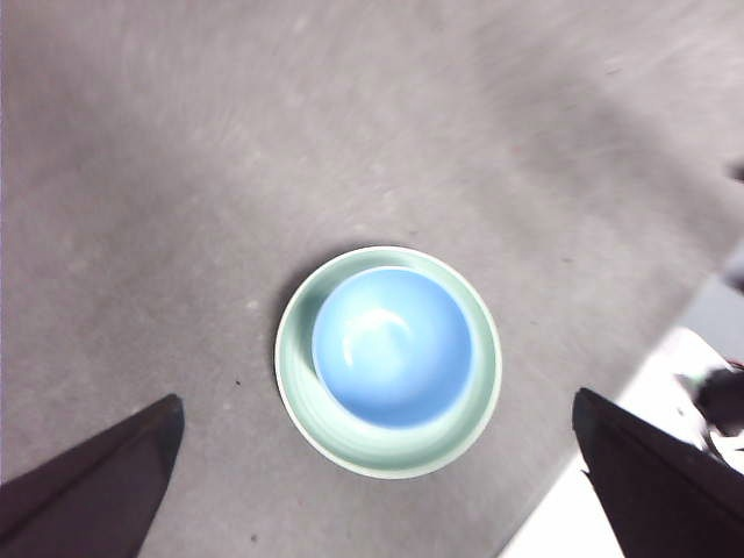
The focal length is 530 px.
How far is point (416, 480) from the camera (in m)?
0.454
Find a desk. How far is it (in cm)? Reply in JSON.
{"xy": [234, 152], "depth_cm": 50.6}
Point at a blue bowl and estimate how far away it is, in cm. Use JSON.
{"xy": [392, 344], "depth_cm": 47.5}
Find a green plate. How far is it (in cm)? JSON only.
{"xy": [299, 385], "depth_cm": 44.9}
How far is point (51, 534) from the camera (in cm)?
8.0
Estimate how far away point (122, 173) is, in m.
0.479
